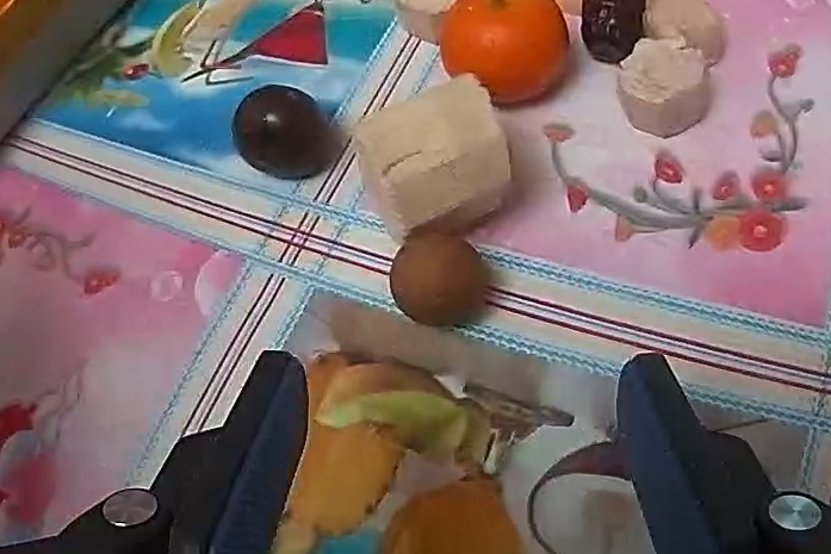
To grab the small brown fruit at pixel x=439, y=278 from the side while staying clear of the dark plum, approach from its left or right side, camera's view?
Right.
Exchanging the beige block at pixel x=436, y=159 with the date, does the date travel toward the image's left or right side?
Left.
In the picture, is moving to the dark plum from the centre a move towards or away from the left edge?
Towards.
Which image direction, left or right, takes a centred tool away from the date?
Left.
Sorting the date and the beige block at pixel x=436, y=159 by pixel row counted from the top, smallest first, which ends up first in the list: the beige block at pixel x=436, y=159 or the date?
The date.
